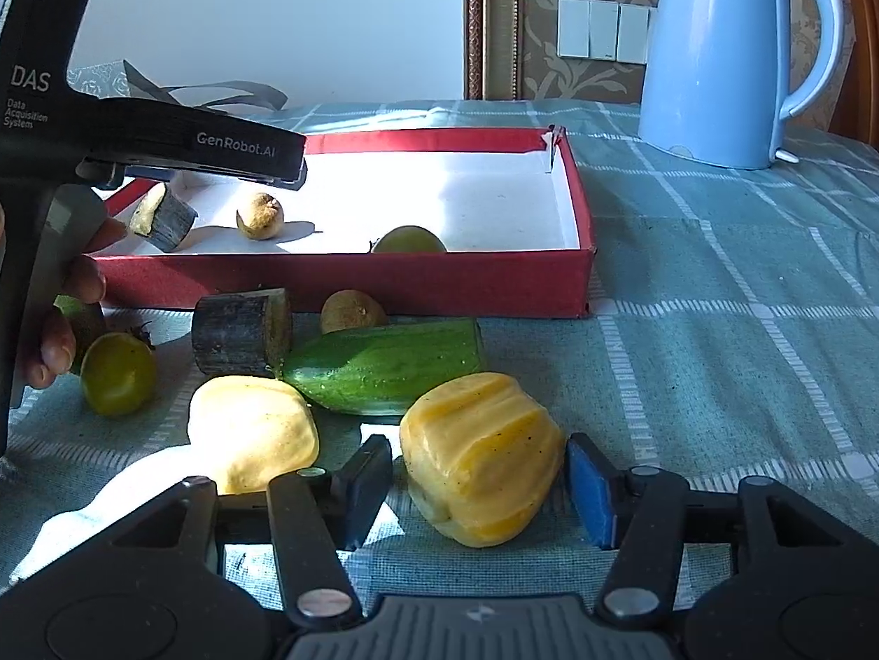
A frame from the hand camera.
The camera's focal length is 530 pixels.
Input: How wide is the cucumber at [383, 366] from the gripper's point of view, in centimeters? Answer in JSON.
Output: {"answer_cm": 3.1}
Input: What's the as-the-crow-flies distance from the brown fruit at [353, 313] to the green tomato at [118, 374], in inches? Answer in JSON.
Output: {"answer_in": 3.9}
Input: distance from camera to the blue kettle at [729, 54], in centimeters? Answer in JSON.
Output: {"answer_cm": 40.2}
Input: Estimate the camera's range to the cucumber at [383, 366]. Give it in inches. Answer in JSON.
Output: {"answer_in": 6.8}
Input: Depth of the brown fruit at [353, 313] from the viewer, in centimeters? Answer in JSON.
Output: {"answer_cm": 20.3}
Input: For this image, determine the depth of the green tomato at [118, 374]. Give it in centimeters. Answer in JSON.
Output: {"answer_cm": 16.8}
